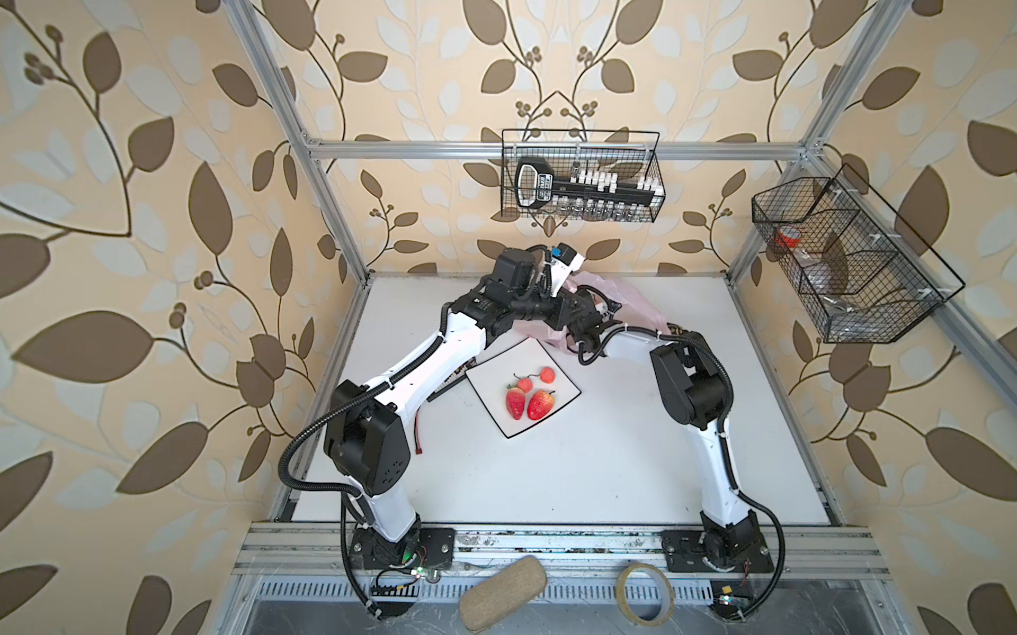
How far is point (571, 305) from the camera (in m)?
0.678
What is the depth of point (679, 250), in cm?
119.3
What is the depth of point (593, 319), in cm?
86.4
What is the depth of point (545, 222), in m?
1.118
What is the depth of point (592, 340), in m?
0.816
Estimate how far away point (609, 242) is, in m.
1.175
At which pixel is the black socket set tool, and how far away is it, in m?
(536, 184), 0.859 m
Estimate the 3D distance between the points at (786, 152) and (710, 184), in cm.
17.4
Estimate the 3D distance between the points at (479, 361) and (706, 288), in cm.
72.5
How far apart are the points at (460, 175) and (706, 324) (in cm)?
78.3
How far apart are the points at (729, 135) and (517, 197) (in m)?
0.528
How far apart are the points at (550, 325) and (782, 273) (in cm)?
50.9
